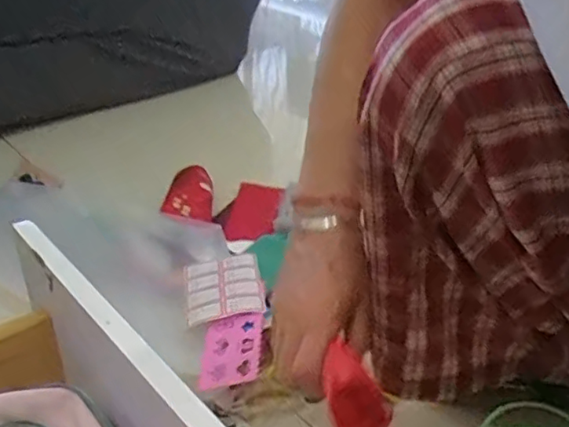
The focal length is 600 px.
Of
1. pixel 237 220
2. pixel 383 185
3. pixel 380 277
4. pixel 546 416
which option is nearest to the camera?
pixel 383 185

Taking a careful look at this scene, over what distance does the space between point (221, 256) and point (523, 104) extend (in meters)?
0.52

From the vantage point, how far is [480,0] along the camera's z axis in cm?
30.8

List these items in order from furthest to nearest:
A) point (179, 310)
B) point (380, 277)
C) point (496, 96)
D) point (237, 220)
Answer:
1. point (237, 220)
2. point (179, 310)
3. point (380, 277)
4. point (496, 96)

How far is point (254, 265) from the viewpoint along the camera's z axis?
712 mm

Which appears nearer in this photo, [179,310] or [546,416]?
[546,416]

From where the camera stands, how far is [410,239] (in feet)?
1.41

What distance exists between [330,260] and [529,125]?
0.576 ft

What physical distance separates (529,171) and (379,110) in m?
0.09

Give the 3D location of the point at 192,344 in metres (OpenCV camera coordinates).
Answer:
(-0.093, 0.133, 0.608)

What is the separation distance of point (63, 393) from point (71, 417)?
13 mm

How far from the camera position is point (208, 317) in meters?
0.64

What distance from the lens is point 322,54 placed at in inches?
18.97

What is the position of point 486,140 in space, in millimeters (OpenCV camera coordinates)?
(104, -38, 308)

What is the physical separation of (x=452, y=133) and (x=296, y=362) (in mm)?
193

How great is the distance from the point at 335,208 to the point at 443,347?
15.0 cm

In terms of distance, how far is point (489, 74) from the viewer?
0.982 feet

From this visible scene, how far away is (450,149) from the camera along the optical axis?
323mm

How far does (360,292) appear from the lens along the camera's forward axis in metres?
0.44

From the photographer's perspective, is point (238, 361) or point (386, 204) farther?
point (238, 361)

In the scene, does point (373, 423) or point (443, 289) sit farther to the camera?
point (443, 289)

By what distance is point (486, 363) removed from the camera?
0.52 meters

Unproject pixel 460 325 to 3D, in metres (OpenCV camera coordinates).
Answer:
(0.143, 0.091, 0.490)
